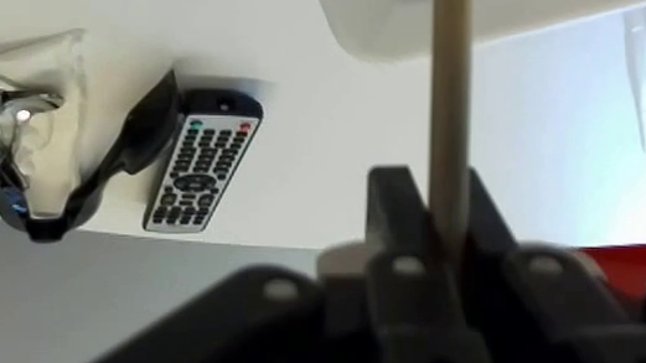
What's the camera's distance to pixel column 233, row 305? Report lengths in centimetres. Digits only. -> 12
how about pixel column 407, row 156, is it farther than 100cm from the camera -> No
Pixel column 352, row 169 further away than pixel column 417, row 206? -> Yes
Let me know the depth of pixel column 308, row 53. Report lengths in centimetres. Digits only. -> 54
What is the distance between the camera and pixel column 420, row 102? Report lengths in centimetres. Digits only. -> 61
i need the depth for pixel column 564, row 284
Report lengths in centimetres. Digits only. -> 13
